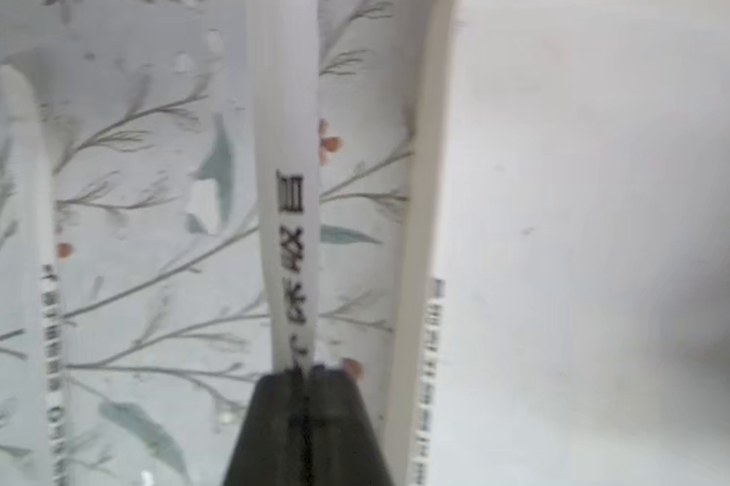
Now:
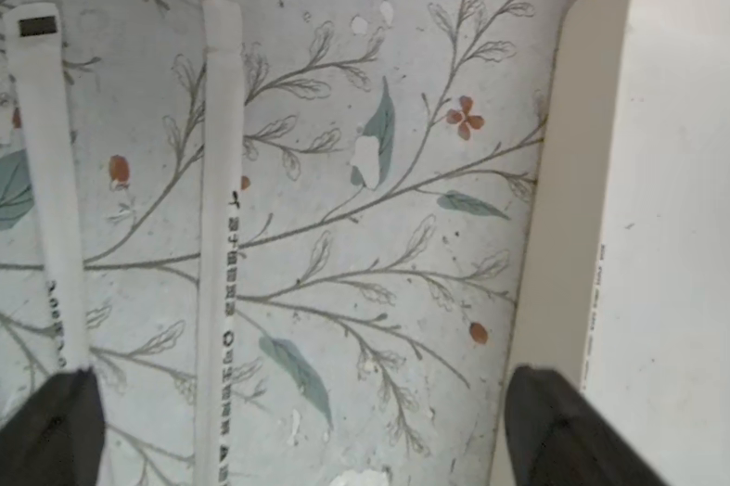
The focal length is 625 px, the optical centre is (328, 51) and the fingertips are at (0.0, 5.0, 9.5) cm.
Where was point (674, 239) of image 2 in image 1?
[578, 241]
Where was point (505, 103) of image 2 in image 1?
[365, 118]
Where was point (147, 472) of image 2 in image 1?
out of view
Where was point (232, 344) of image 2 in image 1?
[61, 419]
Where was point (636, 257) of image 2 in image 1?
[536, 265]
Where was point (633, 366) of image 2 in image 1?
[540, 383]
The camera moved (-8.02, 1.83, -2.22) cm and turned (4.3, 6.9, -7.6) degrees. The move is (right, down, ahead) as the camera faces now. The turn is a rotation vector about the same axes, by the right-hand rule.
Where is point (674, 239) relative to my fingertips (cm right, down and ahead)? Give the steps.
Match in image 1: (578, 241)
Lens distortion: small
With the camera's turn undone = (578, 241) rotated by (-4.3, -6.9, 7.6) degrees = (470, 312)
Disparity in x = 470 - 674 = -204 px
Pixels from centre = 470 - 328 = 142 px
Depth = (focal length · move right - pixels from centre · move ahead) / disparity = (625 · (-8.02) - 142 · (-2.22)) / (-204) = (-5012.5 - (-315.24)) / (-204) = -4697.26 / (-204) = 23.0 cm
Right of the camera ≈ 12.8 cm
Down from the camera ≈ 6.5 cm
Offset = (right, down, depth) - fingertips = (12.8, 6.5, 23.0) - (0.0, 5.0, 9.5) = (12.8, 1.5, 13.5) cm
Between the fingers? no
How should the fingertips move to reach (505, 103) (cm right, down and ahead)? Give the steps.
Match in image 1: (365, 118)
Lens distortion: small
With the camera's turn undone = (365, 118) rotated by (-4.3, -6.9, 7.6) degrees = (277, 165)
Disparity in x = 277 - 505 = -228 px
Pixels from centre = 277 - 328 = -51 px
Depth = (focal length · move right - pixels from centre · move ahead) / disparity = (625 · (-8.02) - (-51) · (-2.22)) / (-228) = (-5012.5 - 113.22) / (-228) = -5125.72 / (-228) = 22.5 cm
Right of the camera = (x - centre x) · depth / focal length = (505 - 328) · 22.5 / 625 = 6.4 cm
Down from the camera = (y - centre y) · depth / focal length = (103 - 51) · 22.5 / 625 = 1.9 cm
Offset = (right, down, depth) - fingertips = (6.4, 1.9, 22.5) - (0.0, 5.0, 9.5) = (6.4, -3.1, 13.0) cm
Between the fingers? no
